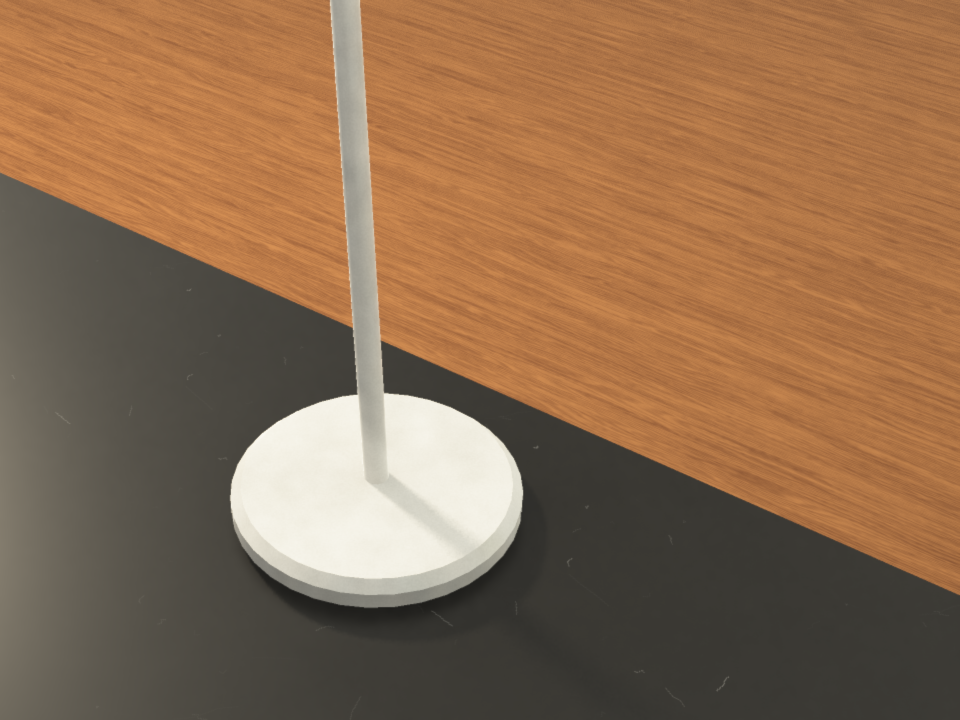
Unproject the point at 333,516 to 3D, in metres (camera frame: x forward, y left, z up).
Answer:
(0.650, 0.067, -0.072)

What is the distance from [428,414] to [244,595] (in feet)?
0.443

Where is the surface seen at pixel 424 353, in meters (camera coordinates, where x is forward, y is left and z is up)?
(2.154, 0.084, 0.010)

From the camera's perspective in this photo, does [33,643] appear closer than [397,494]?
Yes

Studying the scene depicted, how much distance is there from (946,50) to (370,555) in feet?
9.108

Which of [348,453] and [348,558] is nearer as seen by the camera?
[348,558]

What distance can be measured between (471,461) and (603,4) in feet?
8.756

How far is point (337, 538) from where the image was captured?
0.639 metres

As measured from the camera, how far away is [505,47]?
3002mm

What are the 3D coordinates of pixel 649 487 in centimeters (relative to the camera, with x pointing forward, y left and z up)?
(70.1, -8.4, -6.3)

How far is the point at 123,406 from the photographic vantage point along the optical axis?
28.86 inches

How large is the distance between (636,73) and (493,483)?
2.372m

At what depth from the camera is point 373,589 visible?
0.620 meters

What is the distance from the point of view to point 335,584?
24.45 inches

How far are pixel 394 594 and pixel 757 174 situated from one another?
6.970 feet

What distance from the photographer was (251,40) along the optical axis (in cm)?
297.8

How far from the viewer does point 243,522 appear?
0.648 metres

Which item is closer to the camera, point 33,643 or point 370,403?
point 33,643

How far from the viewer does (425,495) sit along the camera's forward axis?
66.4 centimetres

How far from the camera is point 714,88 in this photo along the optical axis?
2.893 meters

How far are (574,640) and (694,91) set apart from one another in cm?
238.6
